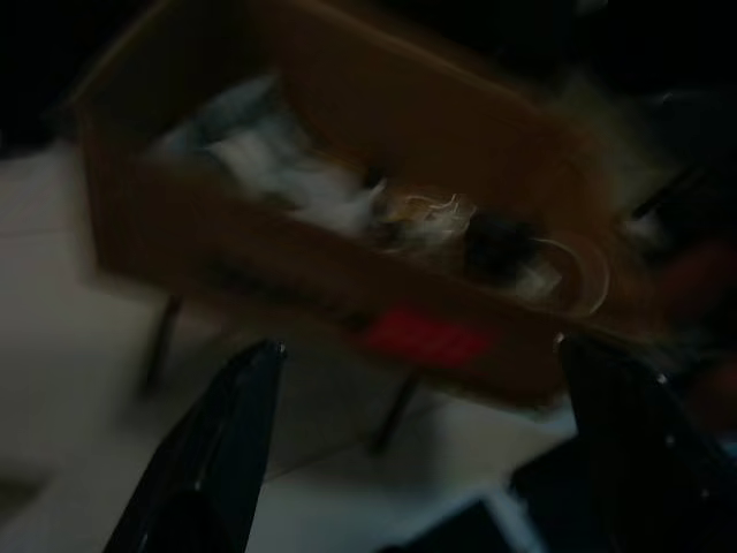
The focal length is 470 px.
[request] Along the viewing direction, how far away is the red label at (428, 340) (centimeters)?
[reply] 41.0 cm.
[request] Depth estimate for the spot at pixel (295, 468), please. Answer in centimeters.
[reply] 76.9 cm.
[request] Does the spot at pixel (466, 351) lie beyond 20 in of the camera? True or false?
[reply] False.
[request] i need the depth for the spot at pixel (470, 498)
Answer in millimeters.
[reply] 815 mm.
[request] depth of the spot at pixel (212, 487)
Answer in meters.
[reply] 0.068 m.
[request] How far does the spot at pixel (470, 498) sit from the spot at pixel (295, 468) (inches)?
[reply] 12.2 in.
